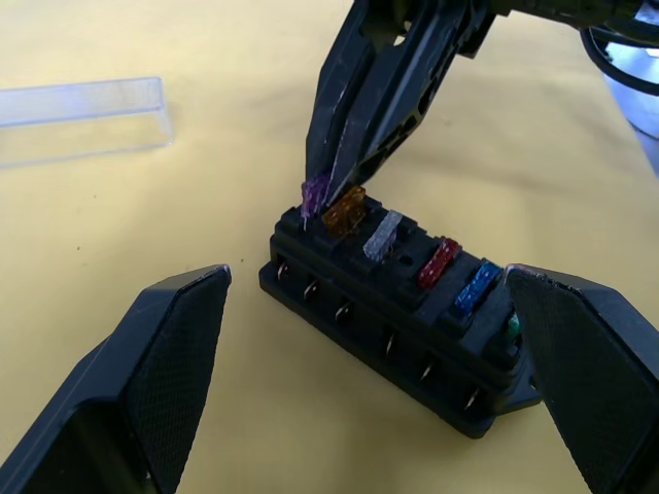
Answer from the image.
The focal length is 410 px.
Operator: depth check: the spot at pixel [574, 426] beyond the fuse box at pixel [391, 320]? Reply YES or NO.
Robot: NO
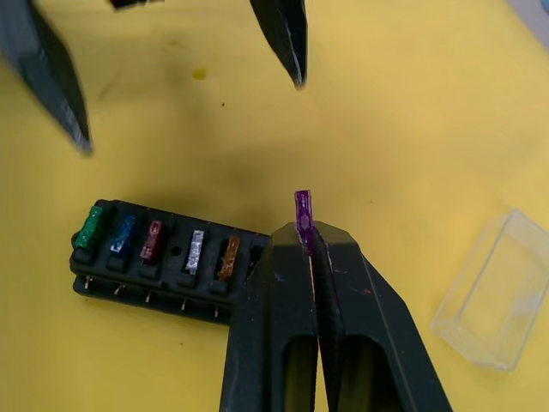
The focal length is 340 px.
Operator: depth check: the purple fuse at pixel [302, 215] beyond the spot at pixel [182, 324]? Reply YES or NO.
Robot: NO
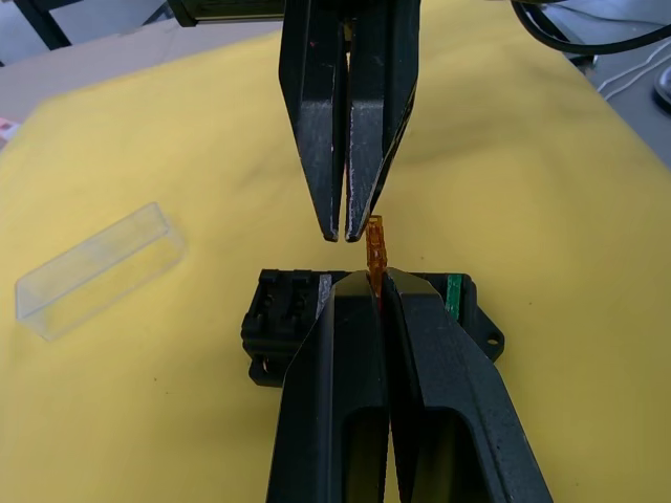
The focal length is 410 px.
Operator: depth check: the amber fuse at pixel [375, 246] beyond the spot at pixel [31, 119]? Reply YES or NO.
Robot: NO
